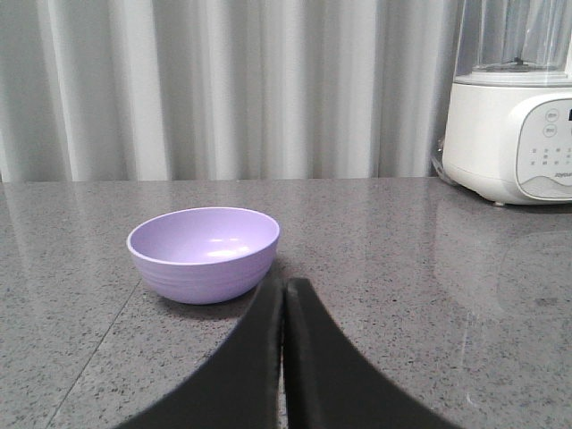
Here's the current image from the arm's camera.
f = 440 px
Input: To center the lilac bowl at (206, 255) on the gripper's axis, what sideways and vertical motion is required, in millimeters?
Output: To line the gripper up with the lilac bowl at (206, 255) in its own frame, it should move 77 millimeters left and 144 millimeters down.
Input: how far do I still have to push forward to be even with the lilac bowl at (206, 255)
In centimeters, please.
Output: About 30.1 centimeters, forward only.
